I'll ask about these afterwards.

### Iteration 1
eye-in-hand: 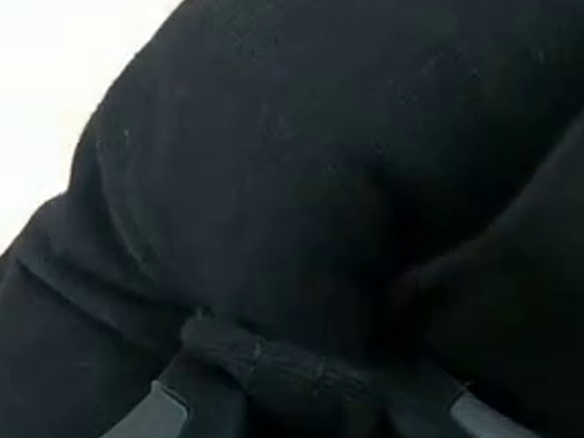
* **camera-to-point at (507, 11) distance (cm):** 10
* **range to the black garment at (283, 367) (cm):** 9
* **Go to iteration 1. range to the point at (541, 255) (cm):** 10

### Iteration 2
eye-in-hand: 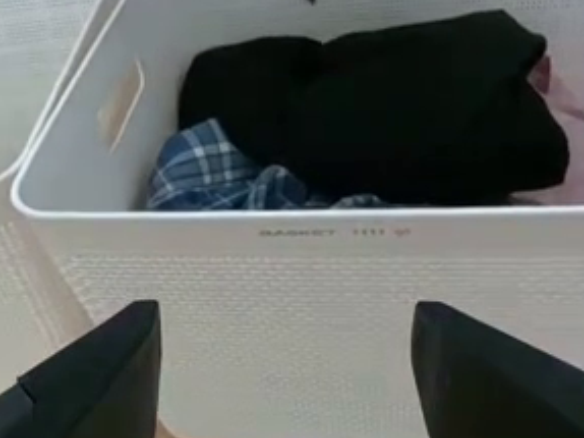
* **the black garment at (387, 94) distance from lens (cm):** 40
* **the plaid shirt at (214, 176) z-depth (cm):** 40
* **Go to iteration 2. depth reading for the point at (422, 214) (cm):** 24
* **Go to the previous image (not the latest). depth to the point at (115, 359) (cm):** 12
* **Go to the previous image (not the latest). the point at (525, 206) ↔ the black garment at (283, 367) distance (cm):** 4
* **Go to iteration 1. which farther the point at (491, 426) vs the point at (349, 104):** point at (349, 104)
